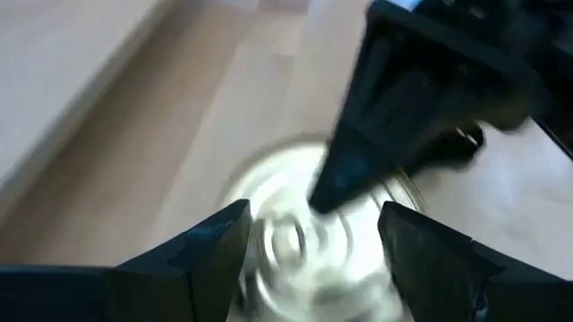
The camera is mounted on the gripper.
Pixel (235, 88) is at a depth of twenty-one centimetres.
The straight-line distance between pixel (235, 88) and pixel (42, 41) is eleven centimetres.
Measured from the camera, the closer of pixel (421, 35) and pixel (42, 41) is pixel (421, 35).
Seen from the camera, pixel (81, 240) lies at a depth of fourteen centimetres.
